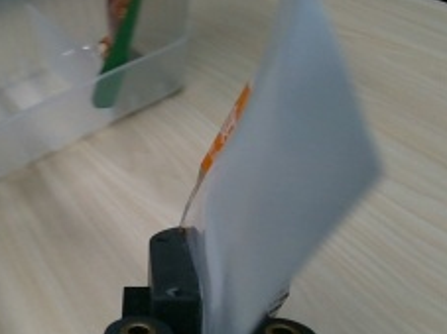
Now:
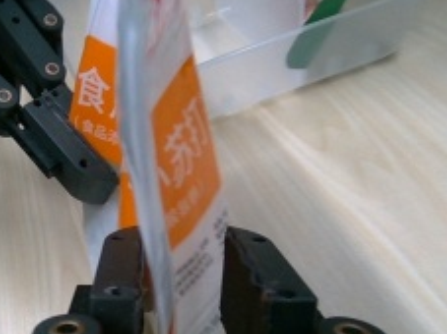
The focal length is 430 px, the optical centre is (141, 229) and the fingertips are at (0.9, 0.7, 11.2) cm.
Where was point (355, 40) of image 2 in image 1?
[148, 80]
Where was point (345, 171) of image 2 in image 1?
[149, 186]
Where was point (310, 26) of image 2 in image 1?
[104, 75]
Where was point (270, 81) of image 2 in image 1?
[86, 119]
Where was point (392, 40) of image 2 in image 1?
[178, 77]
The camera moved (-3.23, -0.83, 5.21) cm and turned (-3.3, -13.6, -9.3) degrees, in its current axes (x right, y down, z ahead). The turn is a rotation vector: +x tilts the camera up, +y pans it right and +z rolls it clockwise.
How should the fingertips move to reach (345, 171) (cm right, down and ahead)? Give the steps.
Match in image 1: (149, 186)
Lens distortion: small
Without the rotation = (149, 186) rotated by (3.3, 13.6, 9.3) degrees = (263, 169)
Shift in x = 263 - 345 = -82 px
Pixels from centre = 263 - 141 = 122 px
Depth = (focal length * move right - pixels from centre * move ahead) / shift = (430 * (-3.23) - 122 * 5.21) / (-82) = (-1388.9 - 635.62) / (-82) = -2024.52 / (-82) = 24.7 cm
Right of the camera = (x - centre x) * depth / focal length = (345 - 141) * 24.7 / 430 = 11.7 cm
Down from the camera = (y - centre y) * depth / focal length = (171 - 229) * 24.7 / 430 = -3.3 cm
Offset = (right, down, depth) - fingertips = (11.7, -3.3, 24.7) - (0.9, 0.7, 11.2) = (10.8, -4.0, 13.5) cm
Between the fingers? no
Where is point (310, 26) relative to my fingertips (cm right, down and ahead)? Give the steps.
Match in image 1: (104, 75)
Lens distortion: small
Without the rotation = (104, 75) rotated by (3.3, 13.6, 9.3) degrees = (235, 48)
Shift in x = 235 - 310 = -75 px
Pixels from centre = 235 - 141 = 94 px
Depth = (focal length * move right - pixels from centre * move ahead) / shift = (430 * (-3.23) - 94 * 5.21) / (-75) = (-1388.9 - 489.74) / (-75) = -1878.64 / (-75) = 25.0 cm
Right of the camera ≈ 9.9 cm
Down from the camera ≈ -12.0 cm
Offset = (right, down, depth) - fingertips = (9.9, -12.0, 25.0) - (0.9, 0.7, 11.2) = (9.0, -12.7, 13.8) cm
Between the fingers? no
